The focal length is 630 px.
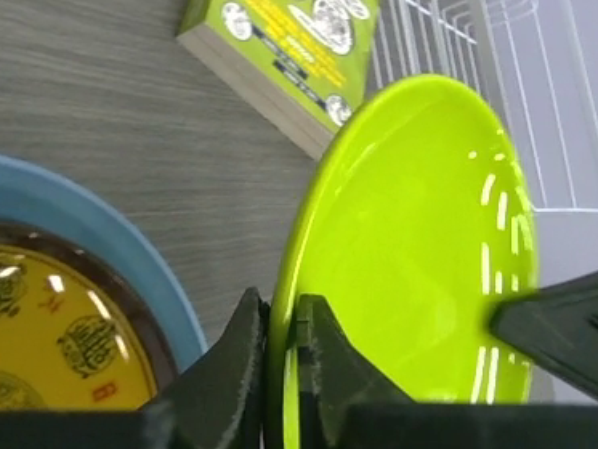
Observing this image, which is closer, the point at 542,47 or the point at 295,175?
the point at 295,175

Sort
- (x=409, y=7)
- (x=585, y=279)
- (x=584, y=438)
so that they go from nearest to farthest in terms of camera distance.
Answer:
1. (x=584, y=438)
2. (x=585, y=279)
3. (x=409, y=7)

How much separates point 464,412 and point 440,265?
18.6cm

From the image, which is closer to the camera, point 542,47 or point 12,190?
point 12,190

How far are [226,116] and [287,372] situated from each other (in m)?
0.26

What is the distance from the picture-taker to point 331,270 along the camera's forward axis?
17.4 centimetres

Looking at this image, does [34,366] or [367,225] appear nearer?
[367,225]

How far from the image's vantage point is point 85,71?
11.37 inches

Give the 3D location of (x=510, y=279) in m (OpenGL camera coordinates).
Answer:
(0.079, -0.021, -0.235)

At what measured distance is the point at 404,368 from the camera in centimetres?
20.8

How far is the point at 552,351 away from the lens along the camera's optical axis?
0.743 feet

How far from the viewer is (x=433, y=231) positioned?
0.690 feet

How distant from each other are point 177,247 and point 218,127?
81 millimetres

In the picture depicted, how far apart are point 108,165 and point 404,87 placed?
0.17m

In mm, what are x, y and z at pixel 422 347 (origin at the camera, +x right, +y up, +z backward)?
(42, -42, -215)

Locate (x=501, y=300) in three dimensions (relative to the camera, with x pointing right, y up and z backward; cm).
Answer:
(7.6, -2.9, -23.5)

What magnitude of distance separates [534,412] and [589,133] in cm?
83.7

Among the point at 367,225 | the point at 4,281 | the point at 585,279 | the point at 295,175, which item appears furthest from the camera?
the point at 295,175

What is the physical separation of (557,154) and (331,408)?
0.81 metres

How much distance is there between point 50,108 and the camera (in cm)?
27.0

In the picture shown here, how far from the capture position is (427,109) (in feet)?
0.61

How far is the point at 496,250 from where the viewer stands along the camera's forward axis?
230mm

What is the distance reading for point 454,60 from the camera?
0.66 metres
